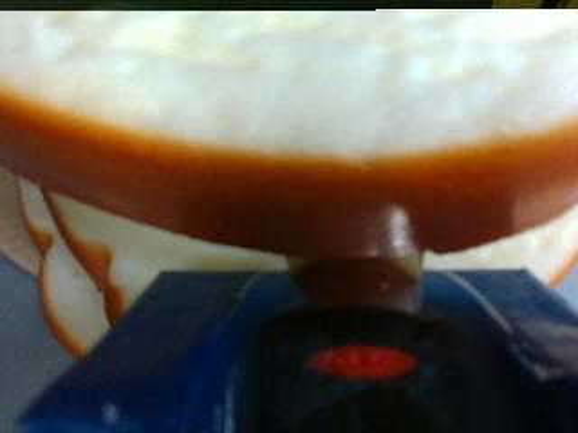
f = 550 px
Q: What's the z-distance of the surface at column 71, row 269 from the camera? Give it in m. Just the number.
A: 0.105
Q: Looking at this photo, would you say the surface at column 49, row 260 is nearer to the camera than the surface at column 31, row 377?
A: yep
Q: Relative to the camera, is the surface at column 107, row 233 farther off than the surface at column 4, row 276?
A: nope
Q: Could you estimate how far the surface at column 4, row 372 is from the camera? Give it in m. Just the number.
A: 0.133
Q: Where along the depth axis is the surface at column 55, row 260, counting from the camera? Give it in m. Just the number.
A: 0.106
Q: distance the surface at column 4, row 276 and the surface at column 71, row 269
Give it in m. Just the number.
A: 0.046
